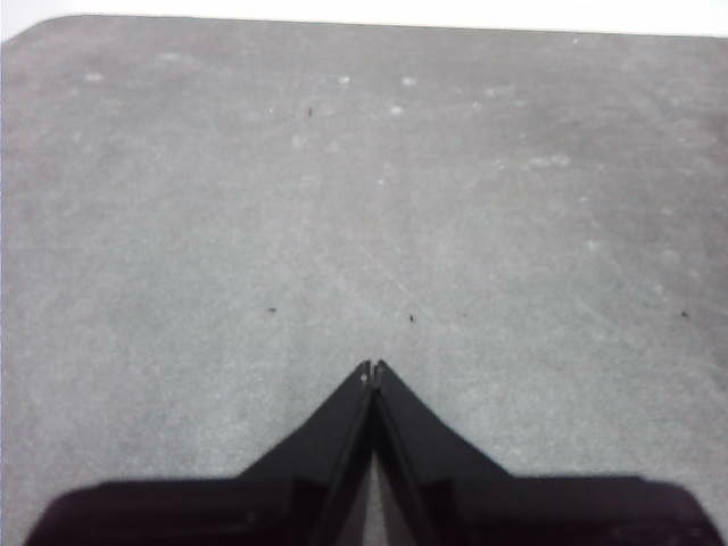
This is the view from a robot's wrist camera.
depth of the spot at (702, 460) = 21.6cm
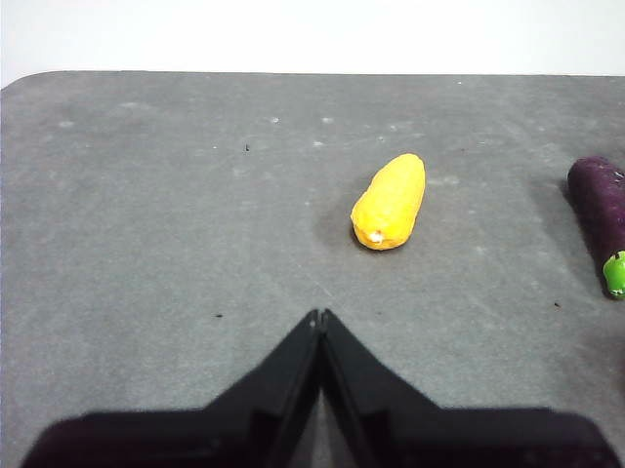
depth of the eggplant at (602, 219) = 33.9cm
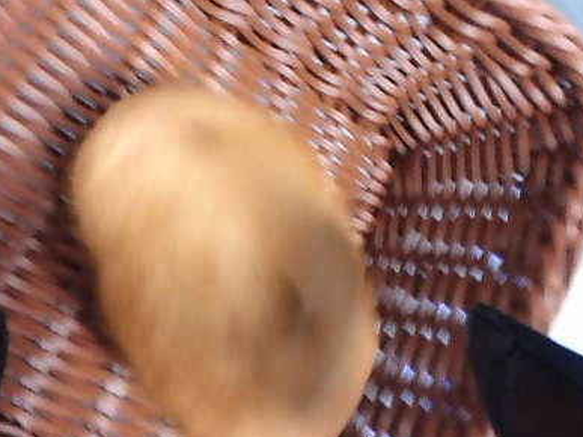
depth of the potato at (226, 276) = 18.9cm
